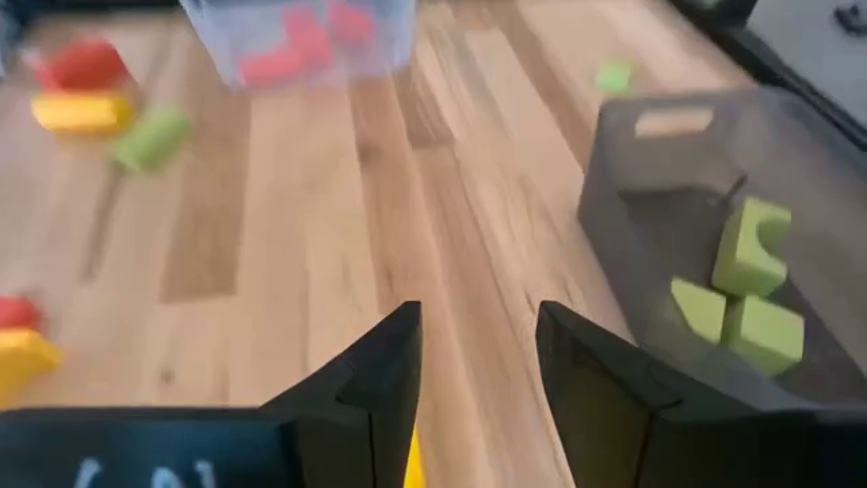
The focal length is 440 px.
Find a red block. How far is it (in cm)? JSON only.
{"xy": [86, 68], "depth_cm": 38.0}
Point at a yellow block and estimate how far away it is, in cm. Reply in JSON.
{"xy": [68, 113], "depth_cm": 34.4}
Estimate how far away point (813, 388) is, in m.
0.24
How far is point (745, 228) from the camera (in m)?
0.28
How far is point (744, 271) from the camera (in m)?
0.26
